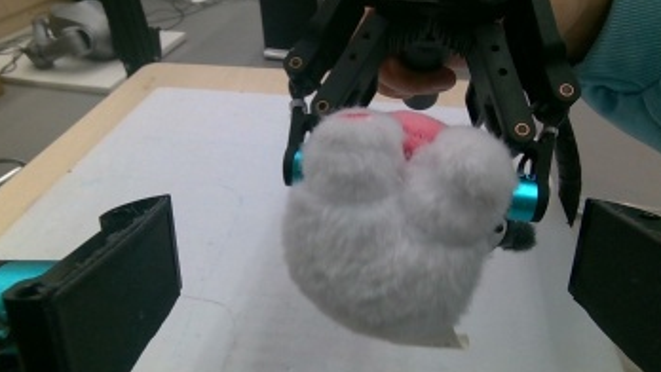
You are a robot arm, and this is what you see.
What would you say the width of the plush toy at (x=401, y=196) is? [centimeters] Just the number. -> 4.7
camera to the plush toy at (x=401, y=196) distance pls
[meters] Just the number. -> 0.087
